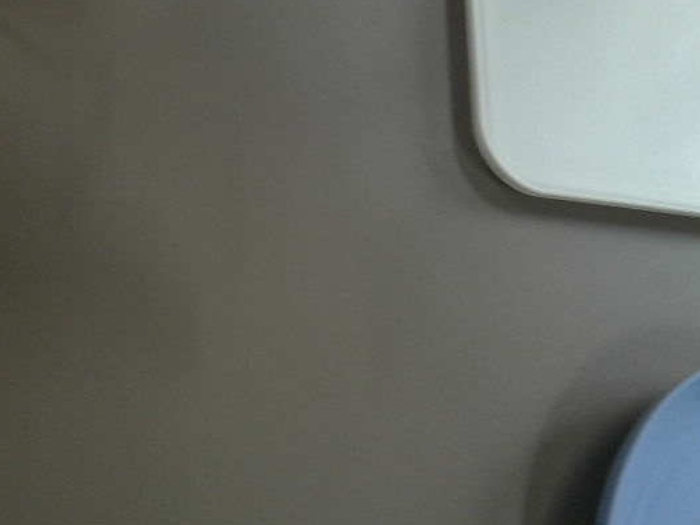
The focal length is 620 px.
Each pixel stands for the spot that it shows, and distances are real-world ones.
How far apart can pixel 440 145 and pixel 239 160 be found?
0.349ft

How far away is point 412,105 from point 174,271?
14.9cm

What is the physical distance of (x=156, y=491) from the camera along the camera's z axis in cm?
24.8

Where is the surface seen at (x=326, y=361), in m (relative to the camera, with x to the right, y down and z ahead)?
(-0.011, 0.045, 0.281)

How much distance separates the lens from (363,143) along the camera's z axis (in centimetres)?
30.9

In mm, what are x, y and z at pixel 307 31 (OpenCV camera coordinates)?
(-21, -116, 310)

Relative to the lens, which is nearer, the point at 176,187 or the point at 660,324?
the point at 176,187

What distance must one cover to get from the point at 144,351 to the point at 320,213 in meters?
0.10

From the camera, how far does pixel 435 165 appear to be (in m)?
0.32

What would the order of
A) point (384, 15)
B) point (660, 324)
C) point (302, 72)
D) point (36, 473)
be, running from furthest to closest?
point (660, 324)
point (384, 15)
point (302, 72)
point (36, 473)

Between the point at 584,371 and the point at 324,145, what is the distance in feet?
0.58

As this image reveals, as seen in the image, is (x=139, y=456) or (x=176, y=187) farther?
(x=176, y=187)

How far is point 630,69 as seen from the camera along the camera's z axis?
378 millimetres

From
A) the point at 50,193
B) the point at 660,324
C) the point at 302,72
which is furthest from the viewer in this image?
the point at 660,324

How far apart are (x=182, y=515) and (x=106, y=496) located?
0.03 m

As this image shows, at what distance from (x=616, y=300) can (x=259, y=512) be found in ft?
0.71

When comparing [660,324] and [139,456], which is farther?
[660,324]

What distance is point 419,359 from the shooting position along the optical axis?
0.30 meters

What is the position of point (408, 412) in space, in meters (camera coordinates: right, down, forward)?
(0.027, 0.070, 0.289)

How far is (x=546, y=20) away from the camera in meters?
0.36

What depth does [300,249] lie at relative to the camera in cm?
28.7

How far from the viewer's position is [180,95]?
0.924ft

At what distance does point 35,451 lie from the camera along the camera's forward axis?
23.6 cm
